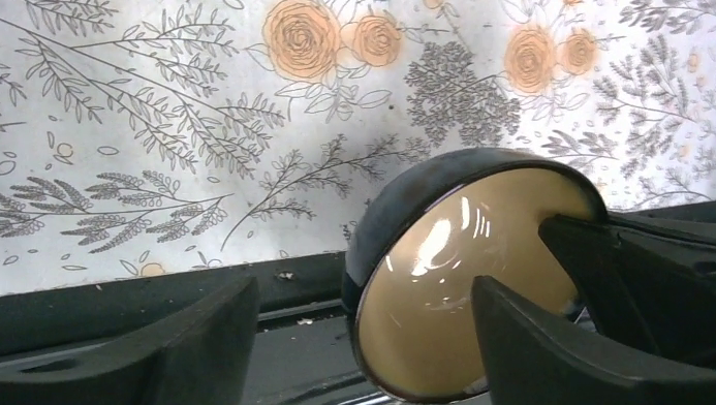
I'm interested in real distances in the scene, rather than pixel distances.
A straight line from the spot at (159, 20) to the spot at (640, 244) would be 23 cm long.
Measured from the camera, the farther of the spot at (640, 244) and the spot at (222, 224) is the spot at (222, 224).
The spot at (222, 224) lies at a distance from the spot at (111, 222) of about 5 cm.
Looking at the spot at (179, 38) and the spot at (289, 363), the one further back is the spot at (289, 363).
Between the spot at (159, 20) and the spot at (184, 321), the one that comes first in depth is the spot at (184, 321).
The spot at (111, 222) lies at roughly 21 cm from the camera.
